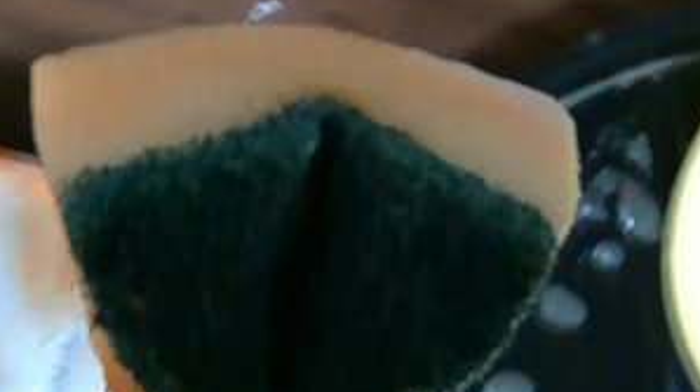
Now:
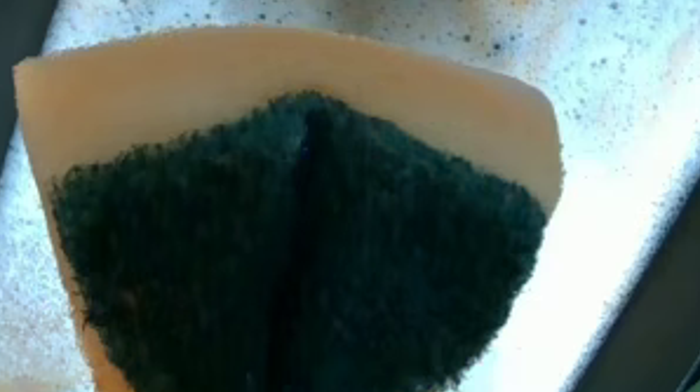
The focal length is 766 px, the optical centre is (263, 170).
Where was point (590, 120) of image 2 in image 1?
hidden
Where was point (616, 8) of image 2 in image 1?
hidden
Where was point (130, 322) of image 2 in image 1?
on the gripper
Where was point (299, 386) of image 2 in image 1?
on the gripper
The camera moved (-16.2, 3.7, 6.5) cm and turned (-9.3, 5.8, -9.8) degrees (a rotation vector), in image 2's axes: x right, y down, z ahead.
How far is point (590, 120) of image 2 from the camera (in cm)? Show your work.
Same point in image 1: hidden, so can't triangulate
Depth ≈ 20.2 cm
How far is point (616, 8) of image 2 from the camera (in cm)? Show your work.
Same point in image 1: hidden, so can't triangulate
Depth ≈ 19.5 cm
